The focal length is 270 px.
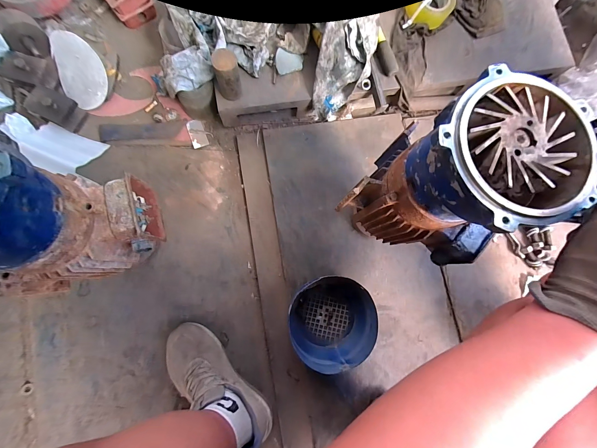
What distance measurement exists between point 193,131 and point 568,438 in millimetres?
835

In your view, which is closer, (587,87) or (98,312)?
(98,312)

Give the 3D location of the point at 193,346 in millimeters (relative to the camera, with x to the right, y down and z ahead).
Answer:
(-228, 267, 580)

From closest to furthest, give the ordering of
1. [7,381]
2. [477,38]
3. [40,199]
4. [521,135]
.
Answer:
[521,135] → [40,199] → [7,381] → [477,38]

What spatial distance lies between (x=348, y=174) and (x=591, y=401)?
1.881ft

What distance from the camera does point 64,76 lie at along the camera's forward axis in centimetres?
67.0

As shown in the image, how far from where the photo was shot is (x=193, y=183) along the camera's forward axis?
691 millimetres

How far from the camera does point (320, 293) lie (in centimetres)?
65.3

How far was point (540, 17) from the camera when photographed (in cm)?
77.1

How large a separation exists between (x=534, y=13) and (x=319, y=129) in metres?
0.720

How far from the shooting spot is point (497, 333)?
0.746ft

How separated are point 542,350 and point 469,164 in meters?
0.166

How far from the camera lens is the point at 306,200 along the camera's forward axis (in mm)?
697

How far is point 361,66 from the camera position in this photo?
2.005 ft

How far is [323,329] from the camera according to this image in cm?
64.6

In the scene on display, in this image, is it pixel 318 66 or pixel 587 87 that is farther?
pixel 587 87

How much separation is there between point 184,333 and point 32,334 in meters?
0.356

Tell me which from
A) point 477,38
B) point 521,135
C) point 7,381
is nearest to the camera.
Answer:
point 521,135

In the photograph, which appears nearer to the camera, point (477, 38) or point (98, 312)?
point (98, 312)

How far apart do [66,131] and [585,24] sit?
5.627ft

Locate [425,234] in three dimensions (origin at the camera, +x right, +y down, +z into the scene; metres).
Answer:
(0.205, 0.017, 0.429)

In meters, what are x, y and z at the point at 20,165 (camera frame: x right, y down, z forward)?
(-0.275, -0.057, 0.262)

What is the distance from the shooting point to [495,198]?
0.841ft
